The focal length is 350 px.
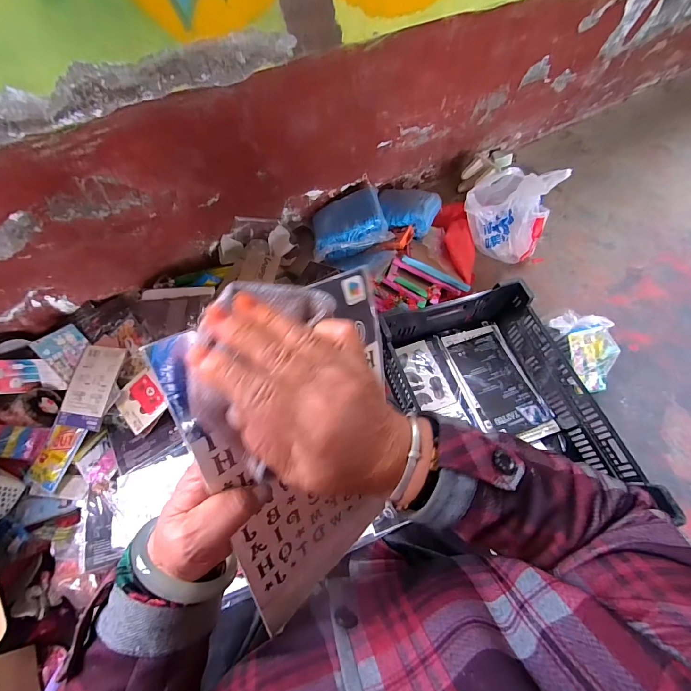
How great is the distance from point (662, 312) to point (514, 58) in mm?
919

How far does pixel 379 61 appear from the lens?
84.9 centimetres

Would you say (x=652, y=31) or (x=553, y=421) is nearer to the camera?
(x=553, y=421)

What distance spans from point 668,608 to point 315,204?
1.102 metres

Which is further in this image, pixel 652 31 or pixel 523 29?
pixel 652 31

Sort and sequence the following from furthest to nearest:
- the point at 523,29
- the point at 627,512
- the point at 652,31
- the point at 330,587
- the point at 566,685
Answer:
1. the point at 652,31
2. the point at 523,29
3. the point at 330,587
4. the point at 627,512
5. the point at 566,685

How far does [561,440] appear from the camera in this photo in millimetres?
869

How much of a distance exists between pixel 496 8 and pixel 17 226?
4.151 ft

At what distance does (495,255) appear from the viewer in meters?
1.166

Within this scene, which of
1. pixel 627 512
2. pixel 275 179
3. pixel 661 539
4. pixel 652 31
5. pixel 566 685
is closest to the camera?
pixel 566 685

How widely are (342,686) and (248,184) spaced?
0.965m

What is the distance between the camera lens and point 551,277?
1174mm

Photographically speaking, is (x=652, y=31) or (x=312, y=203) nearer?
(x=312, y=203)

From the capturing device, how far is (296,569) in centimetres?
29.1

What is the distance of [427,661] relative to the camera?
0.684 feet

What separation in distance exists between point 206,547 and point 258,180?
90.8 cm

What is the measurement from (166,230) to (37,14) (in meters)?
0.413

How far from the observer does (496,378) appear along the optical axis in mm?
943

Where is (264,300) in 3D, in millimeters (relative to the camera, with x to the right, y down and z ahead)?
(-50, -27, 213)

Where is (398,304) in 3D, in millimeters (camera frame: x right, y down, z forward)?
(139, -108, 920)

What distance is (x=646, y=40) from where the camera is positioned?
1.512m

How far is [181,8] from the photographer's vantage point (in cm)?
57.8

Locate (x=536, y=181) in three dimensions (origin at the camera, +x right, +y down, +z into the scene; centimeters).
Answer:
(53.2, -45.6, 97.8)
